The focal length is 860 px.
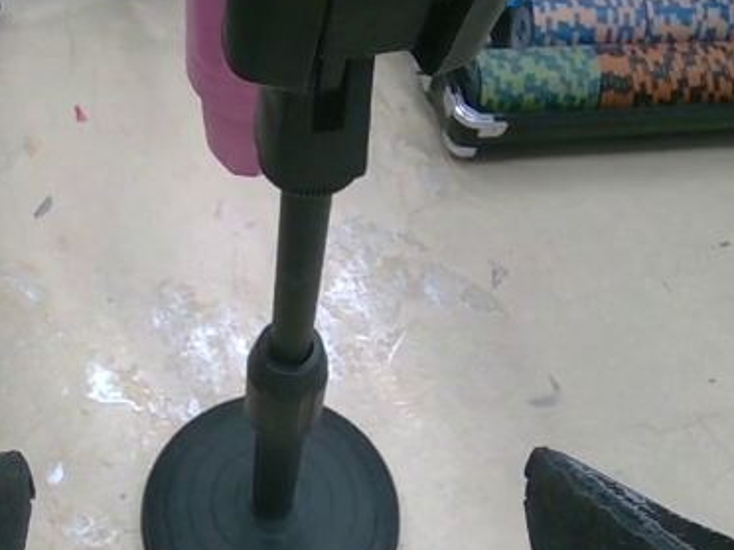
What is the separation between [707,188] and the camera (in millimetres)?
507

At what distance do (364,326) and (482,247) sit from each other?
0.268 ft

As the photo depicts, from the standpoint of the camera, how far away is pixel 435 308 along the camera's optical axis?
434 millimetres

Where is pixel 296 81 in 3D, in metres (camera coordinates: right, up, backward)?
(-0.010, 0.026, -0.120)

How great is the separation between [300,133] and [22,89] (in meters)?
0.394

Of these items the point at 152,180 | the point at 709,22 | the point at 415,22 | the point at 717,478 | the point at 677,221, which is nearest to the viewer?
the point at 415,22

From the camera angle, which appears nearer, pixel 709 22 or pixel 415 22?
pixel 415 22

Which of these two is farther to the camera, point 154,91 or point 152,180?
point 154,91

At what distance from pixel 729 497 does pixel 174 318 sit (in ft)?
0.887

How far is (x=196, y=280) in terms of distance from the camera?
42.5 centimetres

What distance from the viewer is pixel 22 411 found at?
0.372 metres

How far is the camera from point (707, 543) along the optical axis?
0.103 metres

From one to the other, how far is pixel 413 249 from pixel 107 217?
160 millimetres

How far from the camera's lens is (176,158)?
0.469 m

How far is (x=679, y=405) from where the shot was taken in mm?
422

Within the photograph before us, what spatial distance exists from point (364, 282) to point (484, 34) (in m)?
0.317

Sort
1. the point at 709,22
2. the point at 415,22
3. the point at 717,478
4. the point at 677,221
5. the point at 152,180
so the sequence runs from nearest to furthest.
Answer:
the point at 415,22, the point at 717,478, the point at 152,180, the point at 677,221, the point at 709,22

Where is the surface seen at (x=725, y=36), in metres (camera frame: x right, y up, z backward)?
(0.203, 0.135, -0.528)

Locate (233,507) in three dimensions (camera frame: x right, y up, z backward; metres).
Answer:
(-0.056, -0.097, -0.347)

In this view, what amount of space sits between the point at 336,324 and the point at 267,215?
0.243 feet

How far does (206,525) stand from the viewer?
0.341m

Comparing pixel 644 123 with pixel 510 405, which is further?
pixel 644 123

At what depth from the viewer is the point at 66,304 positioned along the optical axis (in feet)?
1.336
